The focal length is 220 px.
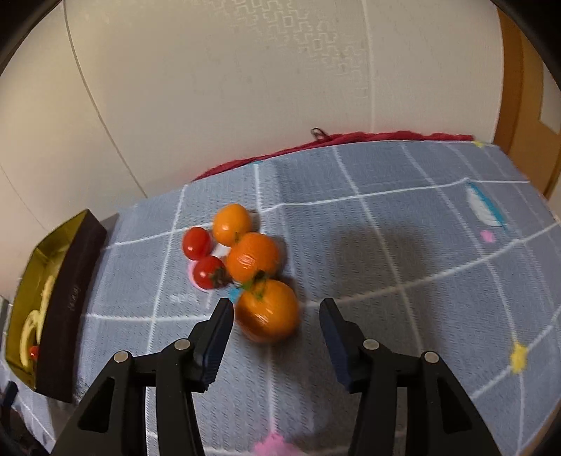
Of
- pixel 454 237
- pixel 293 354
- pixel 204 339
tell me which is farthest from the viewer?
pixel 454 237

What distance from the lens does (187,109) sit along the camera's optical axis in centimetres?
23.3

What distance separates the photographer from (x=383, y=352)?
0.068 m

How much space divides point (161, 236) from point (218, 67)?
22.1 centimetres

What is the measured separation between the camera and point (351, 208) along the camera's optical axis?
198 millimetres

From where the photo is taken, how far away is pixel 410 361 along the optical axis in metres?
0.064

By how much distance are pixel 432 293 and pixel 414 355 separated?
0.051 metres

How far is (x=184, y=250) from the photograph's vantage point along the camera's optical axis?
0.182 metres

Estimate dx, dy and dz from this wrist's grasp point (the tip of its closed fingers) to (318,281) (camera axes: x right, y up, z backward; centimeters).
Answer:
(3.0, 0.8, -2.9)

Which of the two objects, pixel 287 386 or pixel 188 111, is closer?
pixel 287 386

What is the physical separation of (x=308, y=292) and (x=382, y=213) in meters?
0.107

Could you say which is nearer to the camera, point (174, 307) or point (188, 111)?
point (174, 307)

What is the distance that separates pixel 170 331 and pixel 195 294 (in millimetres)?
39

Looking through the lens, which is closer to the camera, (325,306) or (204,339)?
(204,339)

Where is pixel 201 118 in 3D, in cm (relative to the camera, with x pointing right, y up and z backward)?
(-10.2, 17.2, -24.7)

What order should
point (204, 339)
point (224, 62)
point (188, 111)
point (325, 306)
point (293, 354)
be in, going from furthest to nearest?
point (188, 111), point (224, 62), point (293, 354), point (325, 306), point (204, 339)

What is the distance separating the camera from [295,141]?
0.954 feet

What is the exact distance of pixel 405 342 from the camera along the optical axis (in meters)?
0.116

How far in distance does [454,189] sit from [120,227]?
0.452 meters

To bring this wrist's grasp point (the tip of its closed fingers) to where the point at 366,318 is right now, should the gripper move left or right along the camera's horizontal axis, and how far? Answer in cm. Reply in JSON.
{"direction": "right", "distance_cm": 6.1}

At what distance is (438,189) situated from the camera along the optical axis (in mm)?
193

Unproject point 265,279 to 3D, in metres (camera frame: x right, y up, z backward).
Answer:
(-0.007, -0.022, -0.131)

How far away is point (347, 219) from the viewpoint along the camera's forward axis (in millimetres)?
191

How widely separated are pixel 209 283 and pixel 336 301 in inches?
3.71

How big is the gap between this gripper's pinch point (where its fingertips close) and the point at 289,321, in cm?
1.4

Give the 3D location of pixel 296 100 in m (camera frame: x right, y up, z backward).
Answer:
(0.028, 0.193, -0.242)

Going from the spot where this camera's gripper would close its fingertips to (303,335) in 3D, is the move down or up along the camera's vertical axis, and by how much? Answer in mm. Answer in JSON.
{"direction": "down", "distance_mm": 25}
